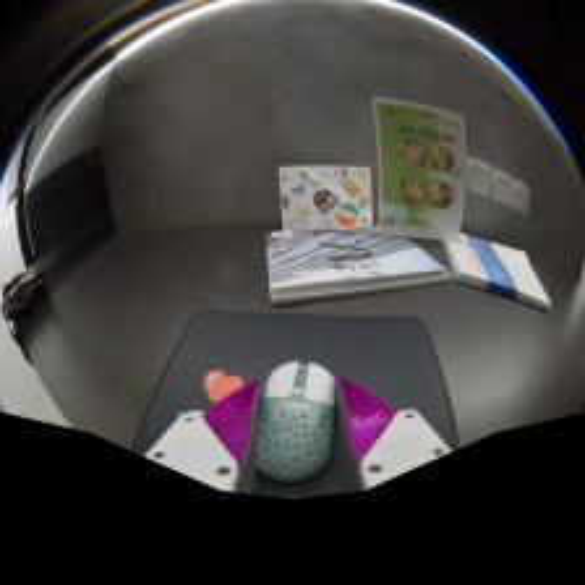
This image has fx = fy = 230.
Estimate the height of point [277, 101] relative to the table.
13in

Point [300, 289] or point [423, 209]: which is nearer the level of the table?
point [300, 289]

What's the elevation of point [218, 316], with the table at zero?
0in

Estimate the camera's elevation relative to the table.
8in

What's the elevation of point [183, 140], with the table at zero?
10in

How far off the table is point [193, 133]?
11in

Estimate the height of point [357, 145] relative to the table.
8in

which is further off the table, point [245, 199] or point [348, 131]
point [348, 131]

